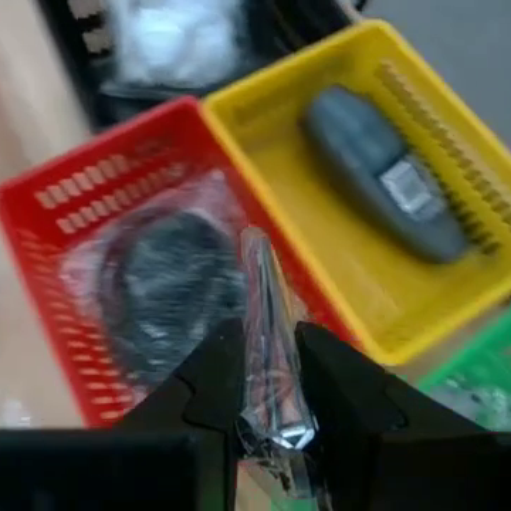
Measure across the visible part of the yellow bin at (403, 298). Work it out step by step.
Physical size ≈ 15.4 cm
Edge pixels: (305, 50), (486, 310)
Apparent size = √((486 − 305)² + (310 − 50)²) = 317 px
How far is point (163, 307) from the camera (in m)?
0.224
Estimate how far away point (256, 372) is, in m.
0.086
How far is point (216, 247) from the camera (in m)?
0.228
